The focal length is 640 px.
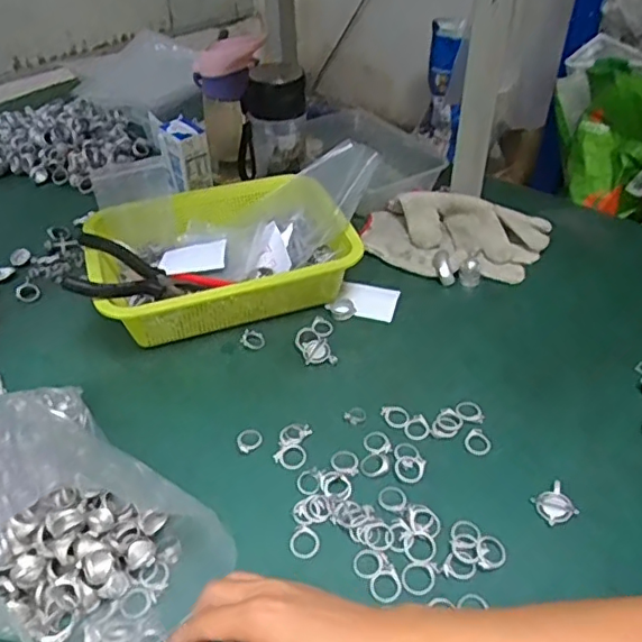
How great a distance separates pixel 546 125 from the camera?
2.076 metres

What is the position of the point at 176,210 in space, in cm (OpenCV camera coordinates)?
(-16.6, -12.7, 73.2)

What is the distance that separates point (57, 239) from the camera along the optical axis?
78.3 centimetres

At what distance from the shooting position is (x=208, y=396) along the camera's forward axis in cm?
59.1

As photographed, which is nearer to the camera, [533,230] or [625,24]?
[533,230]

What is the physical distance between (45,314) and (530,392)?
0.508 m

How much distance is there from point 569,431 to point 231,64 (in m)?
0.572

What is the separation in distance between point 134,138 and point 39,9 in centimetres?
144.9

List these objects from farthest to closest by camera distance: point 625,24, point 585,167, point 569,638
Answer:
point 625,24, point 585,167, point 569,638

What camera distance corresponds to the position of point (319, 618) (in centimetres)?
35.7

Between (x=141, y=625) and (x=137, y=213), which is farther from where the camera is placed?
(x=137, y=213)

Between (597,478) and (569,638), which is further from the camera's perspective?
(597,478)

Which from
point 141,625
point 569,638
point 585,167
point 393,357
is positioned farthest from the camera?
point 585,167

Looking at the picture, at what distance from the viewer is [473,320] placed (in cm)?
66.4

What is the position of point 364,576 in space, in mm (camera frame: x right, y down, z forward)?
(31, 182, 454)

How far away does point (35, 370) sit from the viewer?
2.032 ft

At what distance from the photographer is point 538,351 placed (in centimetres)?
64.2

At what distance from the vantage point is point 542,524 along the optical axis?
0.480 m

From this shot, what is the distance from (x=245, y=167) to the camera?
829mm

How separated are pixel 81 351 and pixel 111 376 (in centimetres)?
5.2

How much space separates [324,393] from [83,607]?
0.260 metres

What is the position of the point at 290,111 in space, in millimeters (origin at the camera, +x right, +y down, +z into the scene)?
(-36, -245, 745)

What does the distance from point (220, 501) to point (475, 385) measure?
249 millimetres
